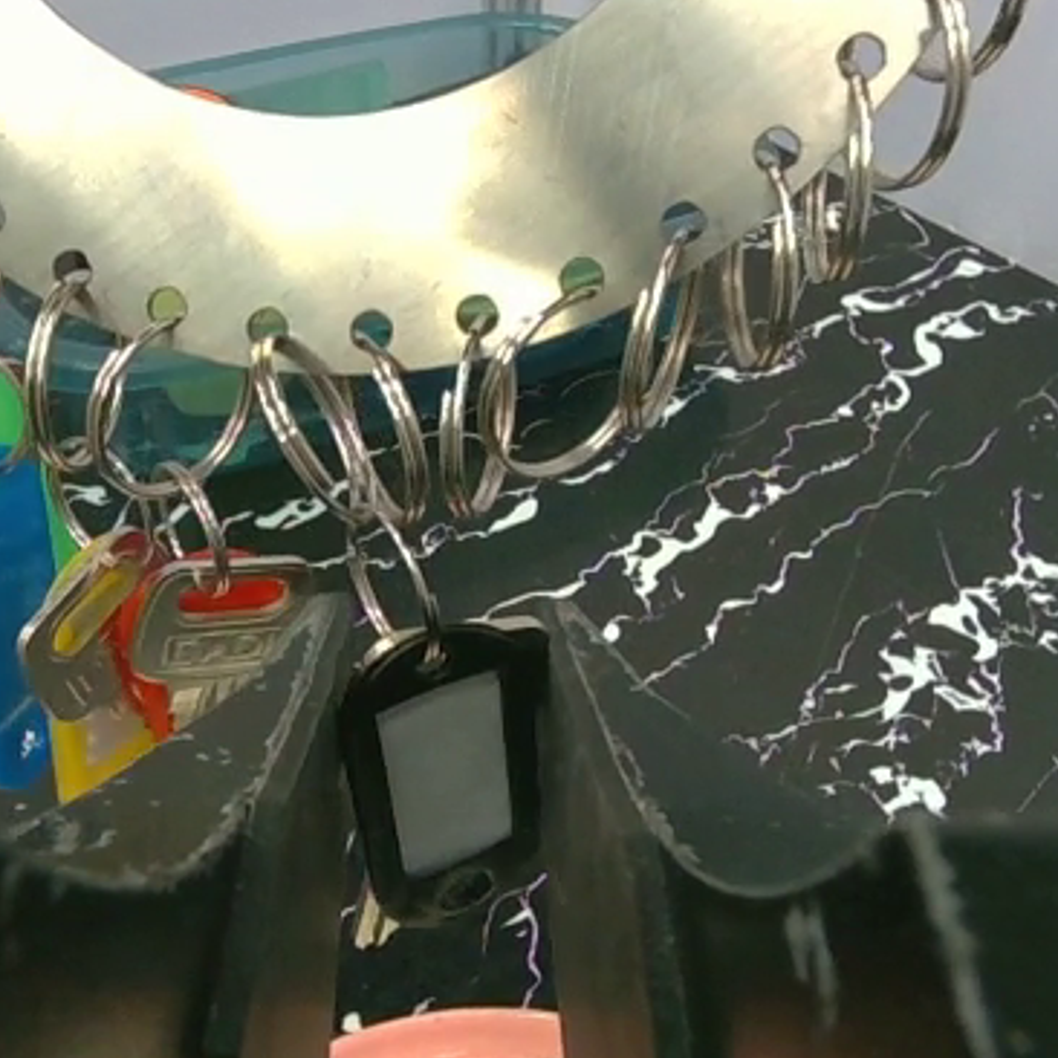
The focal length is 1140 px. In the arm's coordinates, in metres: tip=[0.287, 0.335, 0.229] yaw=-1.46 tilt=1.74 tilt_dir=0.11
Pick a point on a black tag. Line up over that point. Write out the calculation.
Black tag: at (435, 732)
Going straight down, the gripper lands at: (443, 625)
Gap right in the picture ≈ 0.000 m
Gap up in the picture ≈ -0.022 m
Picture right, in the arm's axes = (cos(yaw), sin(yaw)) = (cos(-1.46), sin(-1.46)) = (0.111, -0.994)
Picture up, in the arm's axes = (-sin(yaw), cos(yaw)) = (0.994, 0.111)
Move = gap right × picture right + gap up × picture up = 0.000 × (0.111, -0.994) + (-0.022) × (0.994, 0.111) = (-0.022, -0.002) m
Target = tip + move = (0.287, 0.335) + (-0.022, -0.002) = (0.265, 0.333) m
Distance to move = √((-0.022)² + (-0.002)²) = 0.022 m
Lined up before moving (within 0.02 m)? 0.022 ≥ 0.02, so no
